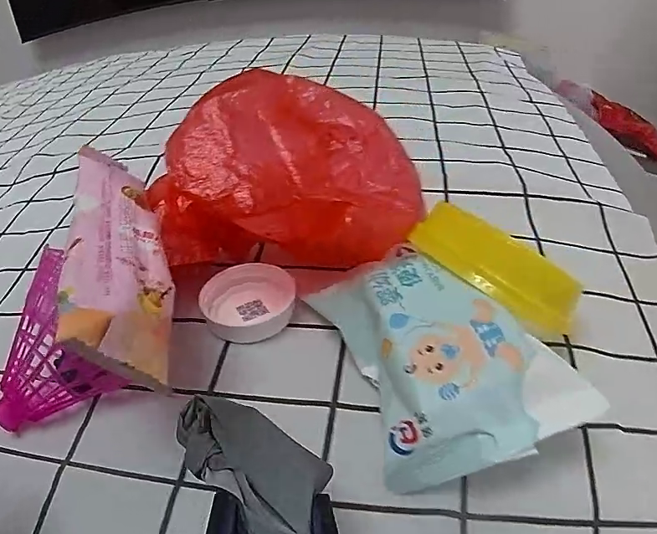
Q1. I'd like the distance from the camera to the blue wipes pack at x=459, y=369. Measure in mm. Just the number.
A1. 149

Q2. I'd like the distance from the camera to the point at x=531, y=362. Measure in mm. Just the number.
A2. 149

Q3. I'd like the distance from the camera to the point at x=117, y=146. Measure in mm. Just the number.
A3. 387

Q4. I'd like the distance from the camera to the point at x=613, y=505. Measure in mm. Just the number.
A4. 140

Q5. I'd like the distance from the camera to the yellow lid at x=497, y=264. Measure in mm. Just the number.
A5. 169

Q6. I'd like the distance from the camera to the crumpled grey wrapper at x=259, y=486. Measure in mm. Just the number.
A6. 112

